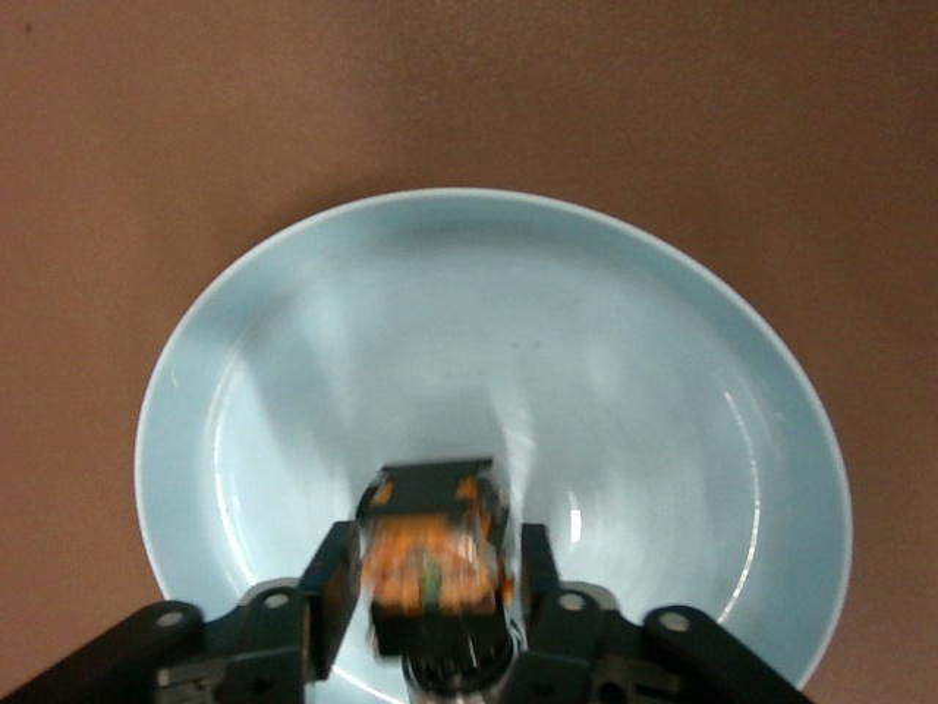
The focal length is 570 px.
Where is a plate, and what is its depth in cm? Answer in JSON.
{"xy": [529, 330], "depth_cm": 14.3}
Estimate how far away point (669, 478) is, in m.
0.15
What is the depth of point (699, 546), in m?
0.15
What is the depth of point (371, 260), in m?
0.14
